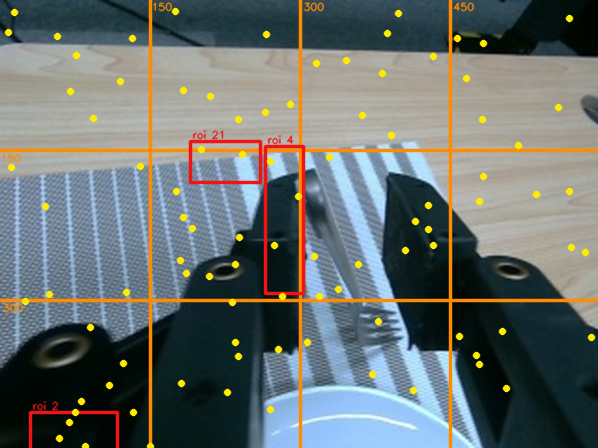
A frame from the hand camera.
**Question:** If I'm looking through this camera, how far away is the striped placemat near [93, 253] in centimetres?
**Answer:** about 22.8 cm

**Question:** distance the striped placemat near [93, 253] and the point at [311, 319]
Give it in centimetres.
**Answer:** about 12.6 cm

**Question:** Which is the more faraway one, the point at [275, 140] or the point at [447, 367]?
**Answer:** the point at [275, 140]

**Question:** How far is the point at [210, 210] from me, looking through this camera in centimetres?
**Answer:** about 25.5 cm

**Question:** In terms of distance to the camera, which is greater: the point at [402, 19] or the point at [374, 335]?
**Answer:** the point at [402, 19]

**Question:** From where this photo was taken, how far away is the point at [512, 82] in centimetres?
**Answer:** about 39.7 cm

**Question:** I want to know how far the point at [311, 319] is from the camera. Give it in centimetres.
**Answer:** about 23.5 cm

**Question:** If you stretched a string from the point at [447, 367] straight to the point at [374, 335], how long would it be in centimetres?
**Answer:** about 4.9 cm

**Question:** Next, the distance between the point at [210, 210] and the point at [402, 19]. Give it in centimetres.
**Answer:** about 157.7 cm

